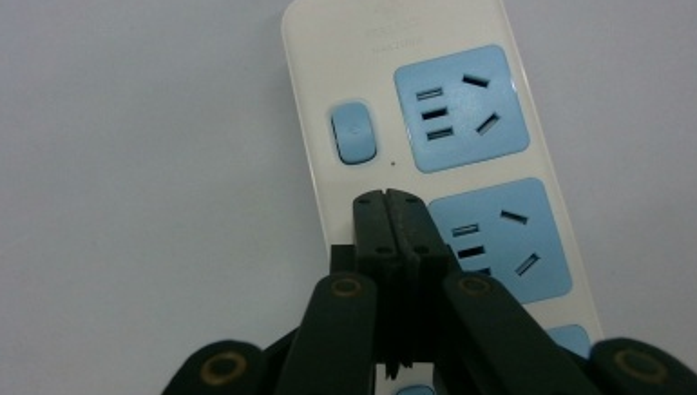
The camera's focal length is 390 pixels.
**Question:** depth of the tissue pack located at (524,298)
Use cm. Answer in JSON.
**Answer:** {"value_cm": null}

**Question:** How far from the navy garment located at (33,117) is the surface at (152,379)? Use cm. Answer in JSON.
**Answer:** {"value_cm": null}

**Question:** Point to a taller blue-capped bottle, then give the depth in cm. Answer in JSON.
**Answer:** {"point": null, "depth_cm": null}

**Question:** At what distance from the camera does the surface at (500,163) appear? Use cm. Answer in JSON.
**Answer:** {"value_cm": 11.4}

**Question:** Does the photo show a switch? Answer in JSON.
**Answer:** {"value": true}

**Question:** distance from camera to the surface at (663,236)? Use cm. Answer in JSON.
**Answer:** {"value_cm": 13.6}

